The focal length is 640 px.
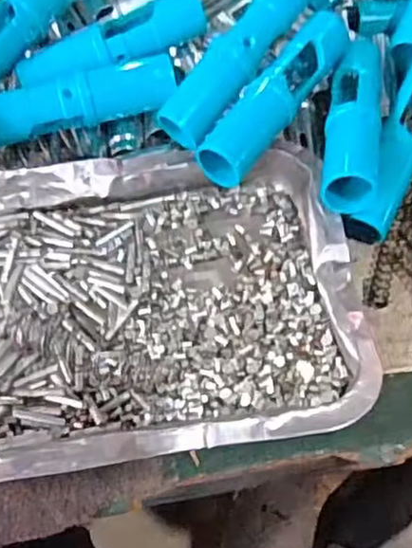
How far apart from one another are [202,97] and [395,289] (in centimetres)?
16.1

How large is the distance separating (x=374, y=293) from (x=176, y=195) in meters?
0.135

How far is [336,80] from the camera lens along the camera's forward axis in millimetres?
419

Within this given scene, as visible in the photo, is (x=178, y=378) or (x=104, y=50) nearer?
(x=178, y=378)

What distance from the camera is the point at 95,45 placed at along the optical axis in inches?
16.22

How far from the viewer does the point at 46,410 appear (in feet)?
1.111

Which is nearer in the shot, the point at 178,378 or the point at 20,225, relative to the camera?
the point at 178,378

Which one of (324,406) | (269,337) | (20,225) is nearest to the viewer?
(324,406)

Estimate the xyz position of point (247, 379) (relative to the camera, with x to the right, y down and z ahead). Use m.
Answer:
(0.022, 0.058, 0.343)

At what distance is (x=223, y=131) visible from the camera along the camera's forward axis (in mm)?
374

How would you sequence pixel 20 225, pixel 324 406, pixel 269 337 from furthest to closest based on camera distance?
1. pixel 20 225
2. pixel 269 337
3. pixel 324 406

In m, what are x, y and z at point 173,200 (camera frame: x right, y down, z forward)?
(-0.021, -0.044, 0.408)

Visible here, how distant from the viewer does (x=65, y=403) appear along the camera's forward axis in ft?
1.114

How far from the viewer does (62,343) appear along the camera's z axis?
14.19 inches

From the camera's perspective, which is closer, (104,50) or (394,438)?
(394,438)

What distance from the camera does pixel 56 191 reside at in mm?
397

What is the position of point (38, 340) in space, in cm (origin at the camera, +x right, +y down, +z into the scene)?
(-9.5, 3.9, 36.1)

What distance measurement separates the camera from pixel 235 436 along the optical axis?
1.025 feet

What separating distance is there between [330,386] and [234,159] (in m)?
0.136

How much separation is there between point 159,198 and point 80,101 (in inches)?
2.85

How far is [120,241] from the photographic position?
0.398 meters

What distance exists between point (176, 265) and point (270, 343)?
75 millimetres

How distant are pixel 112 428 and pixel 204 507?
57.9cm
